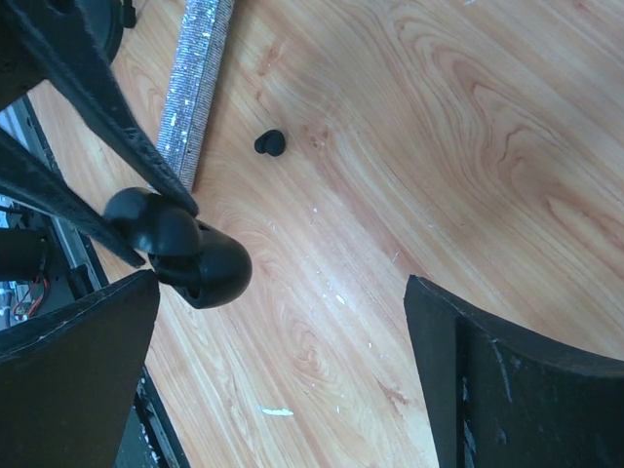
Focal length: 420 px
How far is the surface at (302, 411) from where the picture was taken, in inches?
12.5 in.
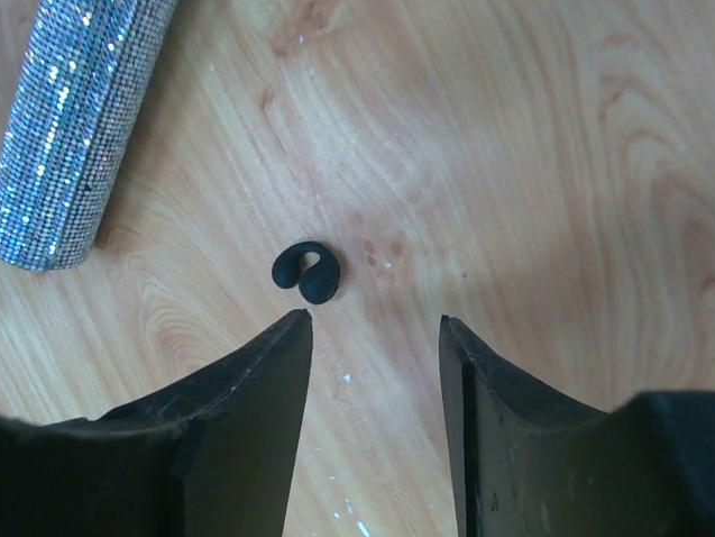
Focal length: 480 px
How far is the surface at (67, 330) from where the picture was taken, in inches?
9.6 in.
